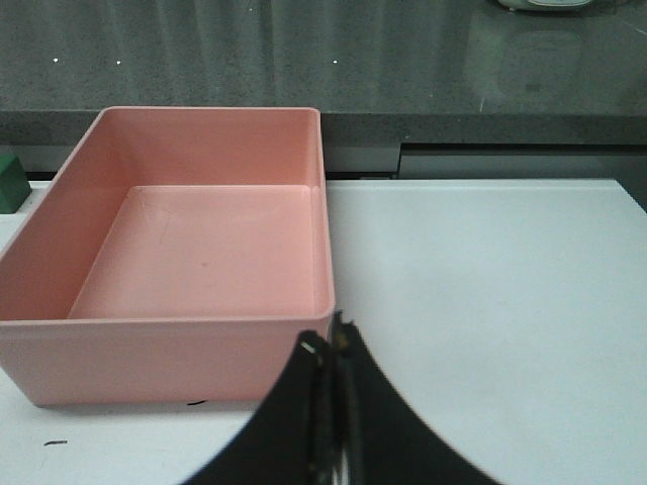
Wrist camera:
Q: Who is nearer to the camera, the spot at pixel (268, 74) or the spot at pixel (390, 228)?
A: the spot at pixel (390, 228)
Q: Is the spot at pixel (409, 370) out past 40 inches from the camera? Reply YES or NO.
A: NO
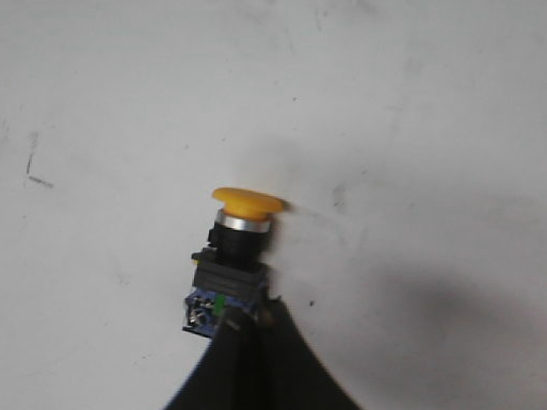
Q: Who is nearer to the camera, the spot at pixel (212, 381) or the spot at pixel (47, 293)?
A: the spot at pixel (212, 381)
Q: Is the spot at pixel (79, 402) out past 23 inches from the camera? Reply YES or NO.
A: NO
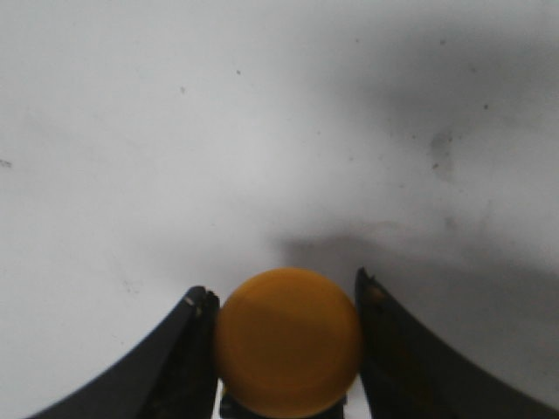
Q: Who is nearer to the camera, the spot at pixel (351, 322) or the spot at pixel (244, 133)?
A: the spot at pixel (351, 322)
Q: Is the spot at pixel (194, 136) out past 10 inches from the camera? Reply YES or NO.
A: NO
